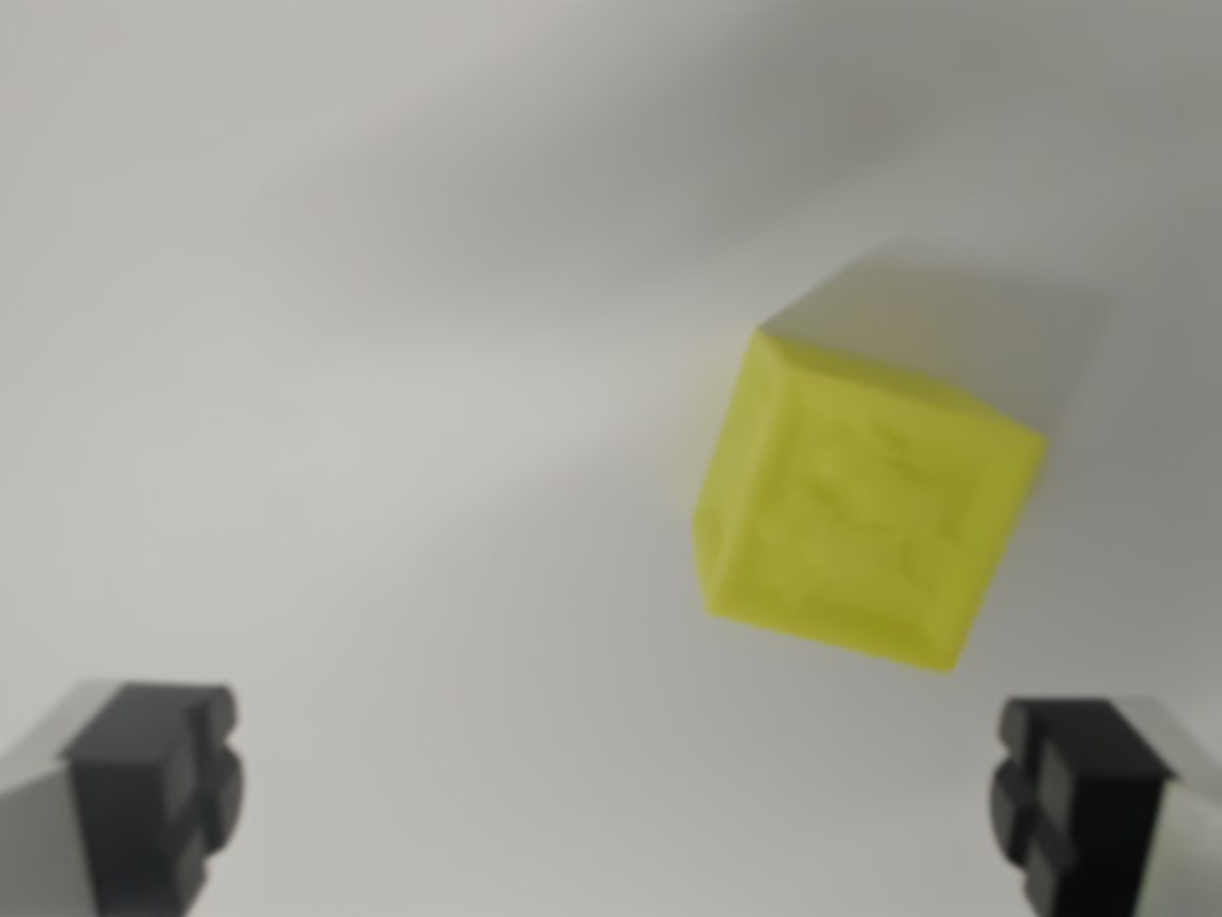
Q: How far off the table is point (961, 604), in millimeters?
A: 53 millimetres
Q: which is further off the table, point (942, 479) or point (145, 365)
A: point (942, 479)
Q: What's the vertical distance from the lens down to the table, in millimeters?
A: 240 millimetres
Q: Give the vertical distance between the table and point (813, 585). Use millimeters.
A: 53 millimetres
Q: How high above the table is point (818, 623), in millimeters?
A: 54 millimetres
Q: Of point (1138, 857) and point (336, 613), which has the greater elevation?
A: point (1138, 857)
